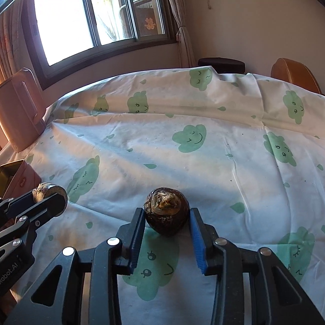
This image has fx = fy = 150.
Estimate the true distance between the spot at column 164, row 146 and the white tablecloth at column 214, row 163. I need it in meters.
0.066
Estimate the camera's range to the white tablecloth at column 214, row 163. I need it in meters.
0.161
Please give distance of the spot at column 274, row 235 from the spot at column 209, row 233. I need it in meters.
0.068
